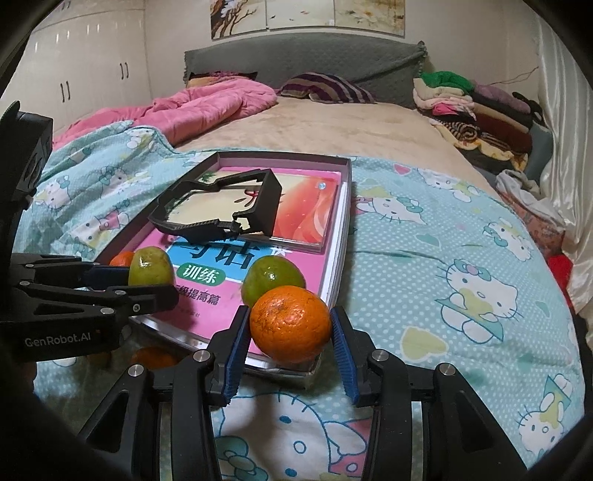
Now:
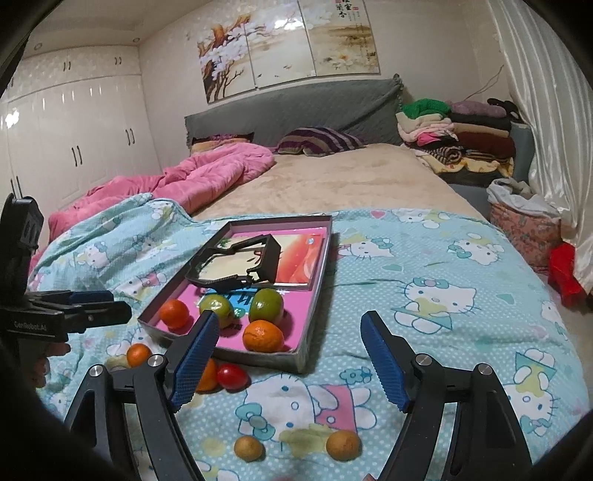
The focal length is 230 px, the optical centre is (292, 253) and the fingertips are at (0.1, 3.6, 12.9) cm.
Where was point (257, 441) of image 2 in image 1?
out of view
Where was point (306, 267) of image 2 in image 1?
[317, 219]
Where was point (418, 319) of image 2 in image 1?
[470, 322]
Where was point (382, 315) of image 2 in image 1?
[424, 308]
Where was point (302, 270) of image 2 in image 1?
[312, 222]
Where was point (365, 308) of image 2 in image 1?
[401, 294]
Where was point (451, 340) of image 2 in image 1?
[499, 354]
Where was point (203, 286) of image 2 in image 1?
[171, 233]
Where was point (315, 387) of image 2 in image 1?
[337, 426]
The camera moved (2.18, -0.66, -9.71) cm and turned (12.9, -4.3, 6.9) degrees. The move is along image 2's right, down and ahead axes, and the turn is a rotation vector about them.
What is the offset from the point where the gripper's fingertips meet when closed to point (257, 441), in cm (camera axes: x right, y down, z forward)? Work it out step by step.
In image 1: out of view, so can't triangulate
Depth by eye ≈ 13.9 cm
Right of the camera ≈ -2.9 cm
Down from the camera ≈ 15.4 cm
From the fingertips = (right, down, depth) - fingertips = (-2.9, 15.4, 13.9) - (0.1, 3.6, 12.9) = (-3.0, 11.8, 1.0) cm
Would closing now pinch that exact spot? no
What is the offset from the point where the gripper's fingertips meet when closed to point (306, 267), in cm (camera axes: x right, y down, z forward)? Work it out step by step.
In image 1: (317, 219)
Lens distortion: small
Corrected for the turn = (317, 219) rotated by (-12.9, 4.3, -6.9) degrees = (333, 267)
Parallax in x = 333 - 306 = 27 px
Pixels from centre = 333 - 292 = 41 px
Depth = (focal length · move right - pixels from centre · move ahead) / parallax = (230 · 2.18 - 41 · (-9.71)) / 27 = (501.4 - (-398.11)) / 27 = 899.51 / 27 = 33.3 cm
Right of the camera = (x - centre x) · depth / focal length = (306 - 292) · 33.3 / 230 = 2.0 cm
Down from the camera = (y - centre y) · depth / focal length = (267 - 253) · 33.3 / 230 = 2.0 cm
From the fingertips = (right, down, depth) - fingertips = (2.0, 2.0, 33.3) - (0.1, 3.6, 12.9) = (1.9, -1.6, 20.4) cm
Would closing now pinch that exact spot? no
